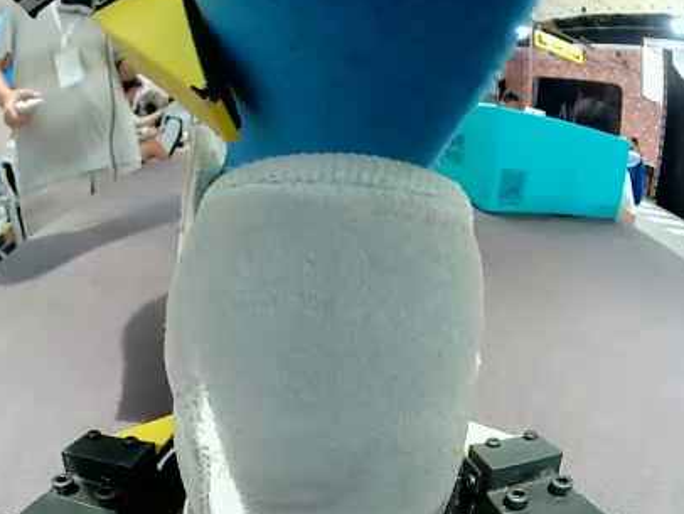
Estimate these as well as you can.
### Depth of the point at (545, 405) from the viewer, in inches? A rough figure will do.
6

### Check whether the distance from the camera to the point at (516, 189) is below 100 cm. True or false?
True.

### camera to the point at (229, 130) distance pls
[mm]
61

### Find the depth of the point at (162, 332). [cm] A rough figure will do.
20

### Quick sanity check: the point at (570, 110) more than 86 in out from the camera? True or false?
True.

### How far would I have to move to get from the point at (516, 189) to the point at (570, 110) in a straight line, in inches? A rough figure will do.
255

